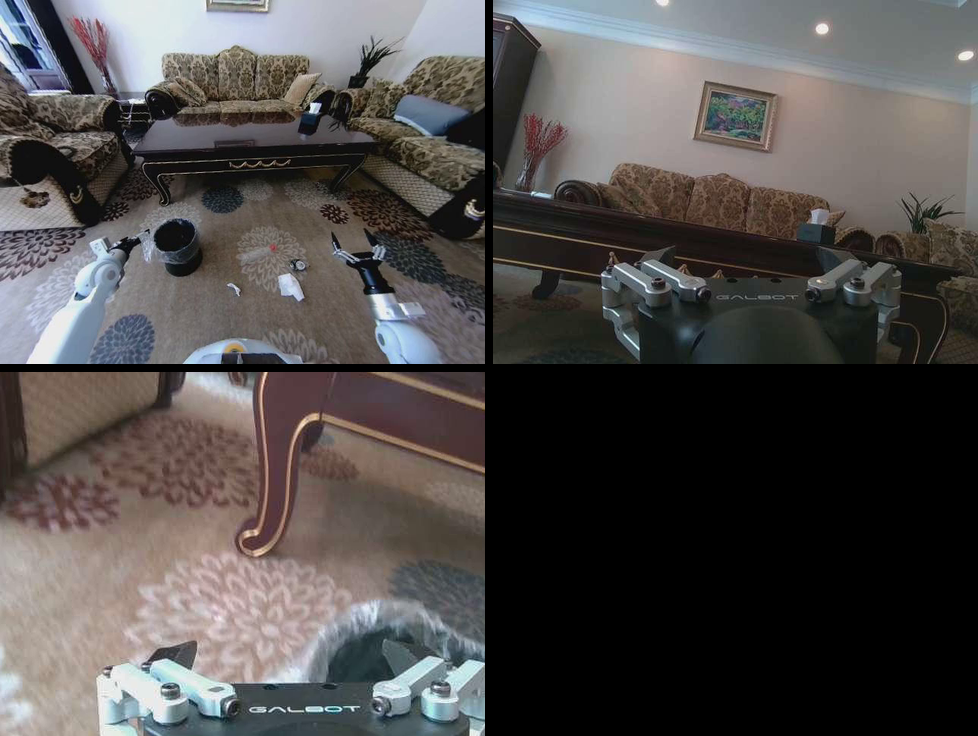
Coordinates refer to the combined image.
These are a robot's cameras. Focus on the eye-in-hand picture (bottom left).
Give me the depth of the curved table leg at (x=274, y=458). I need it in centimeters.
71 centimeters or so.
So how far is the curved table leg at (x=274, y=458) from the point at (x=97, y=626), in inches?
About 16 inches.
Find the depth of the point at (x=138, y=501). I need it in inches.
Approximately 35 inches.
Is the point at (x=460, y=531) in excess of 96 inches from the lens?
no
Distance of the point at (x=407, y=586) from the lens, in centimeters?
Close to 87 centimeters.
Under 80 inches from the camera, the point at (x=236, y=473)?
yes
